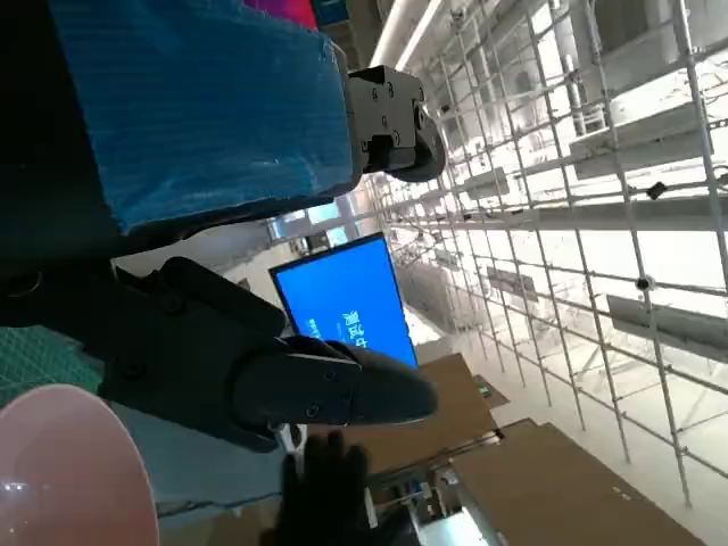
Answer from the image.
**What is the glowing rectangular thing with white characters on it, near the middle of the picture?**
A display screen

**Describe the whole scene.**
The view is tilted and shows dark gripper parts up close on the left, with a smooth pink object at the lower left corner. Behind them are a lit display, brown panels and a large pale metal grid in a bright indoor space.

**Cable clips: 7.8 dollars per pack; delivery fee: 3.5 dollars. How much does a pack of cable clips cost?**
A pack of cable clips costs 7.8 dollars.

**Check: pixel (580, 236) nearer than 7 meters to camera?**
yes

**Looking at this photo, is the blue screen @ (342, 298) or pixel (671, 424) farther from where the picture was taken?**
pixel (671, 424)

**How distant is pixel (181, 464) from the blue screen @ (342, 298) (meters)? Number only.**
0.61

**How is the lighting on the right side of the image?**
It is very bright there, with some areas washed out to white.

